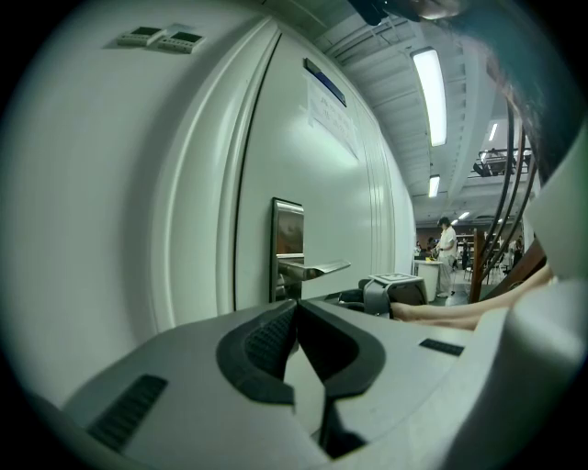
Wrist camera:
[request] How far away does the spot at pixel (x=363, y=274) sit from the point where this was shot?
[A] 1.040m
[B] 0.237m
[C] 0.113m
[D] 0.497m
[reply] [D]
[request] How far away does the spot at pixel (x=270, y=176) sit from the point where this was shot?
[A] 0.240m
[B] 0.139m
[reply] [A]
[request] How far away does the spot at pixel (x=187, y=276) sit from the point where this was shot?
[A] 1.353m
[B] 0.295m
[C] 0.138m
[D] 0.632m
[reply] [C]
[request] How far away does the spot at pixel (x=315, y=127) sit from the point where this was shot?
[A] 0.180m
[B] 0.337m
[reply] [B]
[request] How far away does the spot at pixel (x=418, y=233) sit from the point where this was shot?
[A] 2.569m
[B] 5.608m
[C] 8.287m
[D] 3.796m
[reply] [D]
